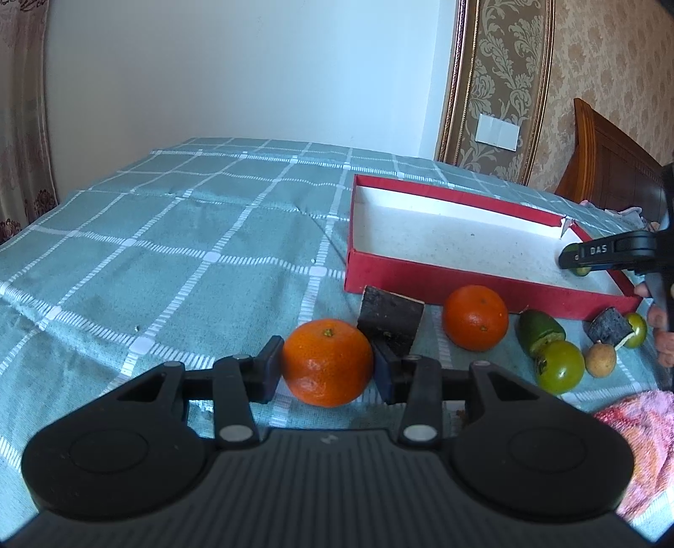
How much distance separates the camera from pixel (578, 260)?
I'd estimate 23.3 centimeters.
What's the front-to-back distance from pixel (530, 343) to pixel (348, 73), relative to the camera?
by 57.4 centimeters
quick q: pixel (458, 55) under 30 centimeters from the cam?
No.
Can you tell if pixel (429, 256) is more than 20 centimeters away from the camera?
Yes.
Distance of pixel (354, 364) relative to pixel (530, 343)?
The distance is about 13.1 centimeters.
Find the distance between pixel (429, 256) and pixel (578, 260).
~15.7 centimeters
